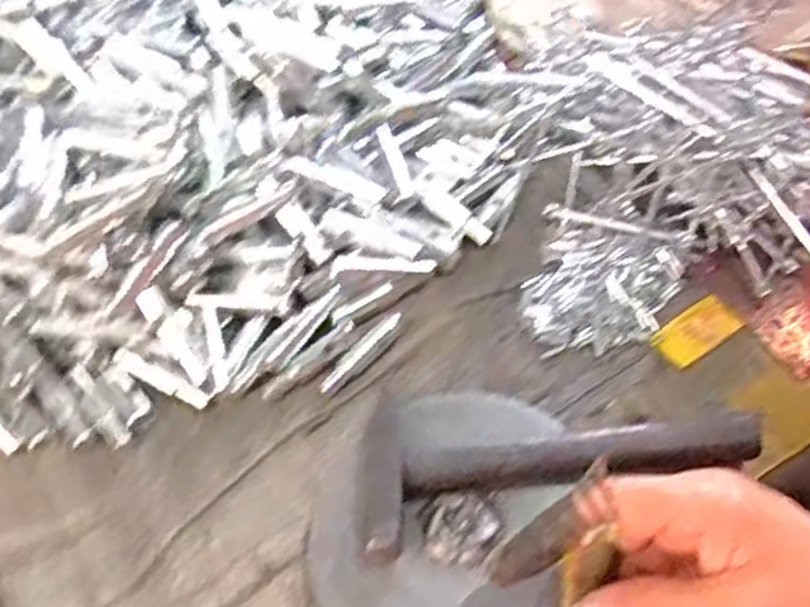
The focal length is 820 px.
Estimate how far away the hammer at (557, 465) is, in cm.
37.4
